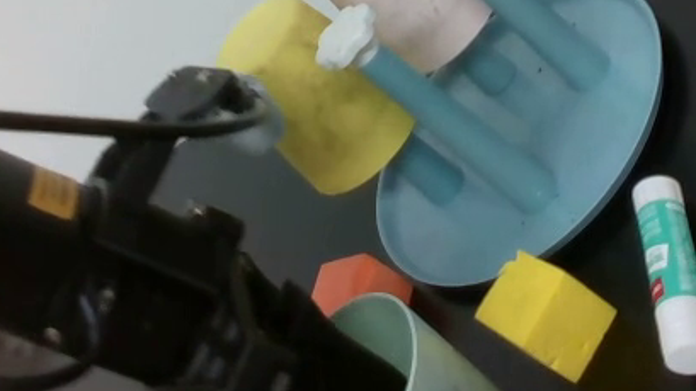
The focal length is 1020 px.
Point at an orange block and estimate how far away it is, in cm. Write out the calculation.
Location: (351, 277)
Edges: (314, 289), (401, 276)
Apparent span = sqrt((401 - 314)^2 + (289 - 276)^2) = 88 px
Physical span: about 3.9 cm
Distance from the camera = focal length * physical span / apparent span = 1020 * 3.9 / 88 = 45.2 cm
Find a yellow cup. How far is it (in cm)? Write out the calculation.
Location: (346, 128)
Edges: (245, 16), (377, 171)
Apparent span = sqrt((377 - 245)^2 + (171 - 16)^2) = 204 px
Physical span: about 8.6 cm
Distance from the camera = focal length * physical span / apparent span = 1020 * 8.6 / 204 = 43.0 cm
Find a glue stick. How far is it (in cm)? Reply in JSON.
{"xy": [683, 311], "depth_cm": 32.4}
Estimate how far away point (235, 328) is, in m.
0.31
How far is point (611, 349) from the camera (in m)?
0.35
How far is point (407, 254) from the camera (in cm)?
45.0
